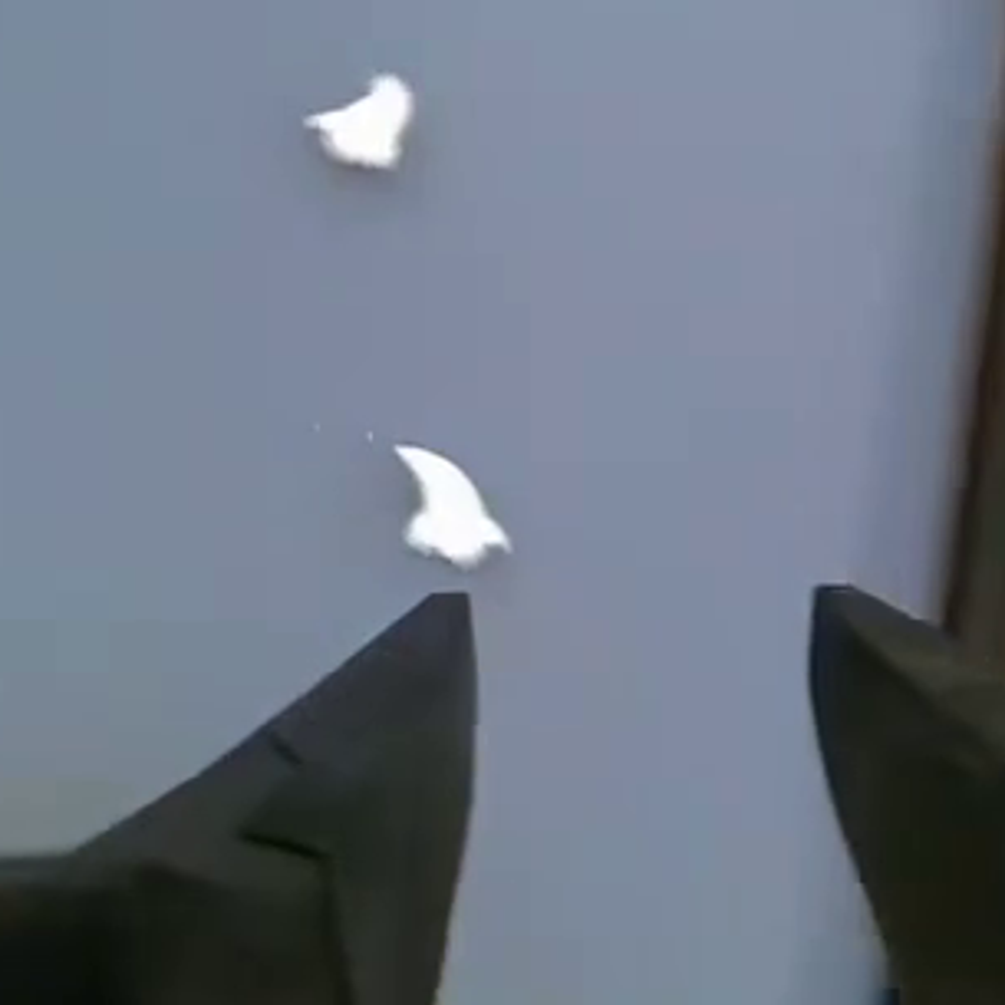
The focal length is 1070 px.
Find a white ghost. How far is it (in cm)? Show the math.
Position in the image: (453, 535)
Endpoints: (397, 446), (474, 565)
Span in pixels = √((474 - 397)² + (565 - 446)²) = 142 px
Actual span ≈ 3.8 cm
Distance from the camera = focal length · actual span / span in pixels = 1070 · 3.8 / 142 = 28.6 cm
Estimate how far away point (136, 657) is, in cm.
26.4
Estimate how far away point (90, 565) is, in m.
0.266
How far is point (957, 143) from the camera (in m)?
0.339
